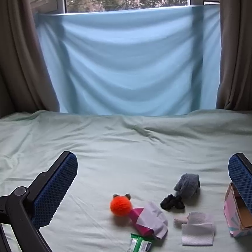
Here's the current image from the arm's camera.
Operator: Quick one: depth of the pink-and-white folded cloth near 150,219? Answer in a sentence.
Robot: It's roughly 51.9 centimetres from the lens.
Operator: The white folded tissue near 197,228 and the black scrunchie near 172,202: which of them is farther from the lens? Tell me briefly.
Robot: The black scrunchie.
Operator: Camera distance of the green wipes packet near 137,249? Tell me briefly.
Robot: 43.8 centimetres, roughly.
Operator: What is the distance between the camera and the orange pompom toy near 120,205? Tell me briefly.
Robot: 54.9 centimetres.
